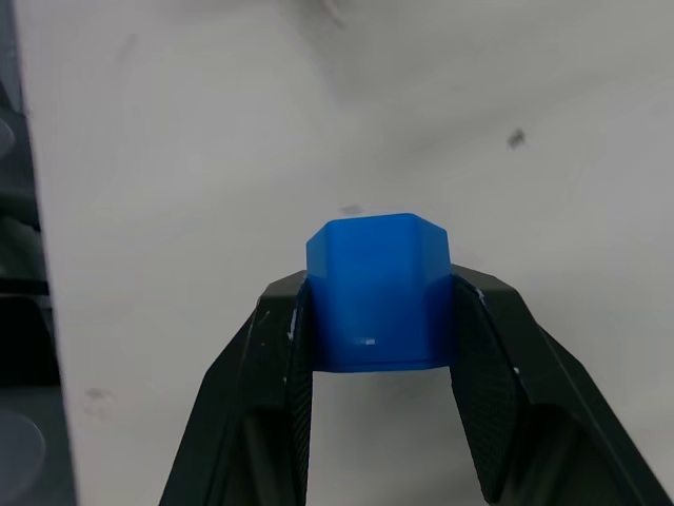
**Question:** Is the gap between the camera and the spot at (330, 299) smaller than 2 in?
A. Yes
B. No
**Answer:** B.

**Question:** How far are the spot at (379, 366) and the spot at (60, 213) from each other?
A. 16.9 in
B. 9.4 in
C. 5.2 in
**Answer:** C.

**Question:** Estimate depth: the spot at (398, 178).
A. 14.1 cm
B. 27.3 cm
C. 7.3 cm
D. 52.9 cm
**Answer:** A.

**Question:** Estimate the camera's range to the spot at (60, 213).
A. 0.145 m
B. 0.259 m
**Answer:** A.

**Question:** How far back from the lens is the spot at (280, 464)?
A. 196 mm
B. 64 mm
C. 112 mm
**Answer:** B.

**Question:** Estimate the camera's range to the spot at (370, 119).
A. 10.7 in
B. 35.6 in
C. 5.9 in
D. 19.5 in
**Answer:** C.

